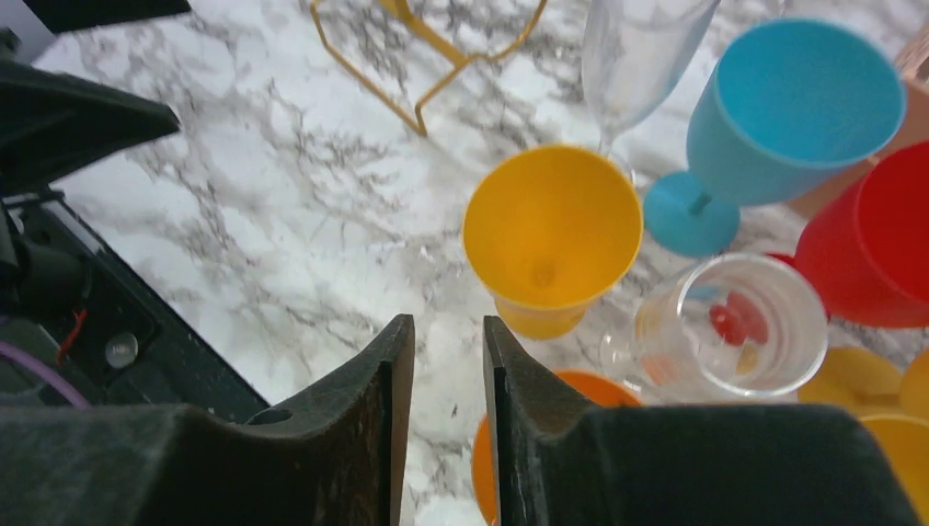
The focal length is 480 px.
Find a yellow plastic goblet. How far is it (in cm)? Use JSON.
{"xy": [552, 216], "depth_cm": 28.4}
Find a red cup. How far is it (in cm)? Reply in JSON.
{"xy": [862, 247], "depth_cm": 20.5}
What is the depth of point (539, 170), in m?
0.25
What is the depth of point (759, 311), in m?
0.22
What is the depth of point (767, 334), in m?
0.21
